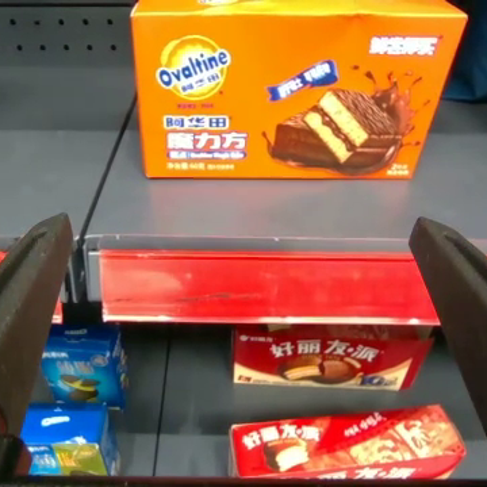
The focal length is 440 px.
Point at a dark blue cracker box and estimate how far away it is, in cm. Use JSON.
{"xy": [84, 363], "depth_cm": 52.8}
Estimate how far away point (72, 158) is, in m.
0.311
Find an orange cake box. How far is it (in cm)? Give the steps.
Position in the image: (291, 85)
Edge pixels: (138, 89), (441, 89)
Size in pixels = 441 - 138 = 303 px
Actual size: about 17.0 cm
Depth = focal length * actual size / size in pixels = 440 * 17.0 / 303 = 24.7 cm
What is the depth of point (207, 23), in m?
0.218
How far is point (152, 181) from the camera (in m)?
0.282
